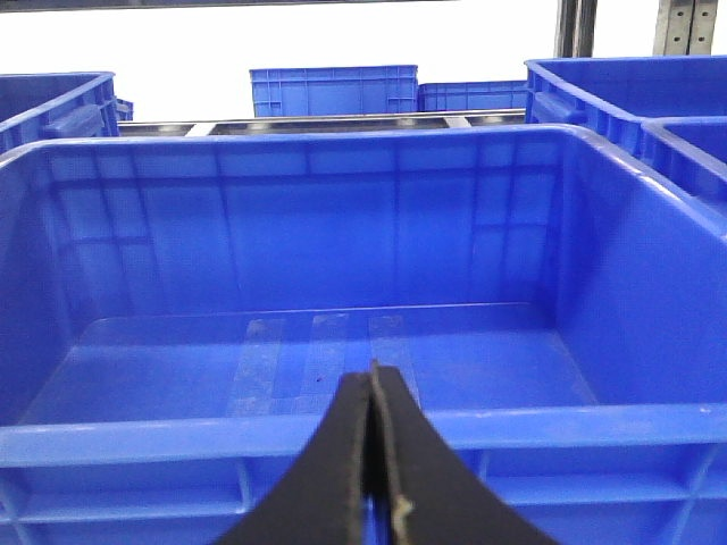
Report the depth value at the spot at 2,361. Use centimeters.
36.4 cm

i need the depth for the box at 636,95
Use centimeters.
67.6 cm

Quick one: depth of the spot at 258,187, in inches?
16.8 in

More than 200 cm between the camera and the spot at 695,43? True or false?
false

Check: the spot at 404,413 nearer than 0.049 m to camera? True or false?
false

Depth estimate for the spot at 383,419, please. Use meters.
0.092 m

